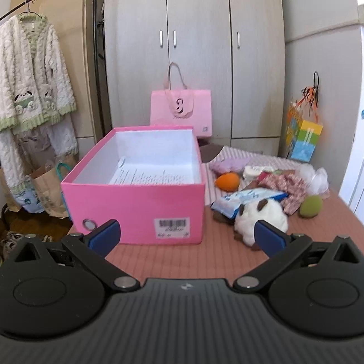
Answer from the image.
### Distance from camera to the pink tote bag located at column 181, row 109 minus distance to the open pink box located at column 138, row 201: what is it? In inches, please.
Roughly 29.7in.

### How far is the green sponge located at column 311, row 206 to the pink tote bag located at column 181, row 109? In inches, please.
It comes to 33.0in.

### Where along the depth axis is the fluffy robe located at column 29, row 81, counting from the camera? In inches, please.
Close to 29.2in.

